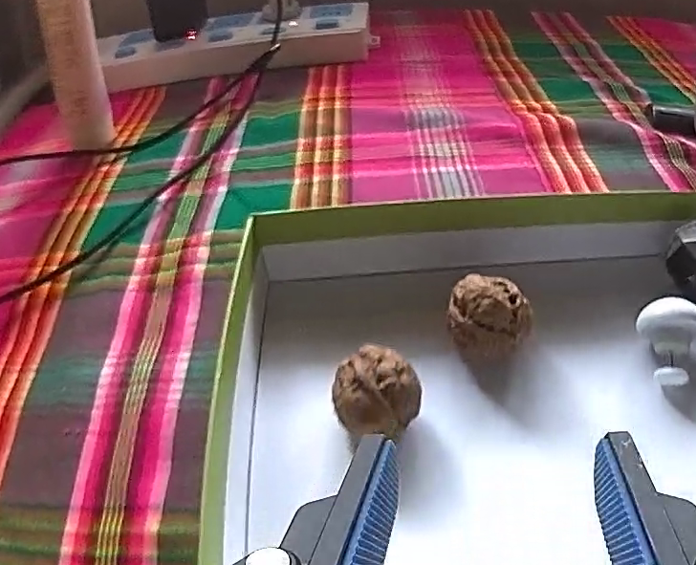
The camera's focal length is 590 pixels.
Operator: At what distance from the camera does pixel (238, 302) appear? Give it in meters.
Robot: 0.193 m
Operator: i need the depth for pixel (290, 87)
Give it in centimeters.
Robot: 38.7 cm
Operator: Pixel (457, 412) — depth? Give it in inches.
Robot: 7.4 in
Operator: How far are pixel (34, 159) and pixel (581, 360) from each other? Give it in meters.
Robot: 0.327 m
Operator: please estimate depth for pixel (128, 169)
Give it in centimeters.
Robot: 33.0 cm
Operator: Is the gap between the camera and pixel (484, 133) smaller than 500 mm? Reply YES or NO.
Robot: YES
